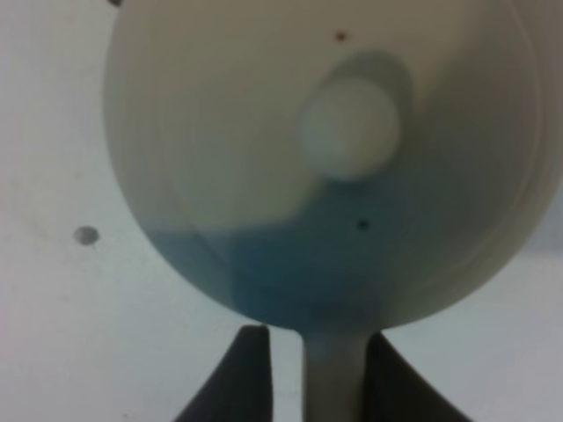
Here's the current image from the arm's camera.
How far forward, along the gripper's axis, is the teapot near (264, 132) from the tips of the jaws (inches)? 1.9
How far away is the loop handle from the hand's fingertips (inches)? 0.7
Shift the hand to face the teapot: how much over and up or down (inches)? left: 0.3, then up: 1.5
